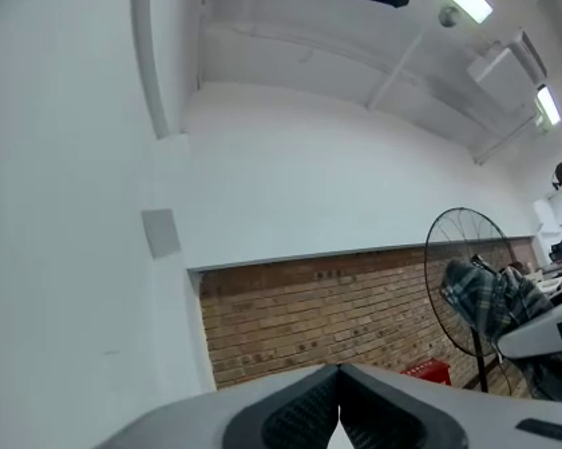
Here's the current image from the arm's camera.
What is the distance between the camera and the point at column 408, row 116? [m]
~2.210 metres
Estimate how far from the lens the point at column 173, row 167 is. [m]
~1.062 metres
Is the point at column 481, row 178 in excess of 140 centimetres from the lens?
Yes
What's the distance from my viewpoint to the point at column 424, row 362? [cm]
~94.7 centimetres
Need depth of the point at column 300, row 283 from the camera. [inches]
~47.6 inches
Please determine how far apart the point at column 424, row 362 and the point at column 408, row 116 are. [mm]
~2810 millimetres
